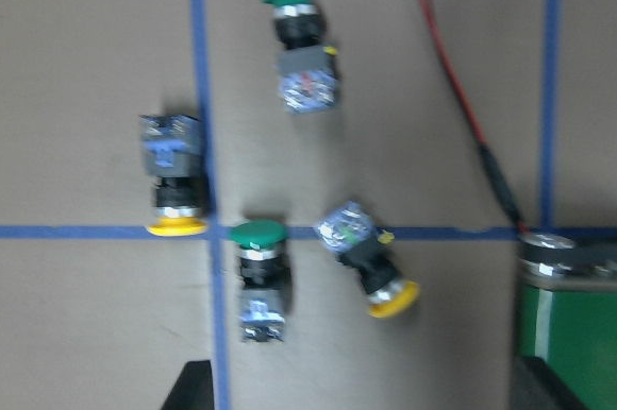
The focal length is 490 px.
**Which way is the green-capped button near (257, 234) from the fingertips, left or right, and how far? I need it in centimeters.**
Left: 5.6 cm

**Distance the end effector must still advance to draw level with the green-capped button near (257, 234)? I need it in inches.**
6.7 in

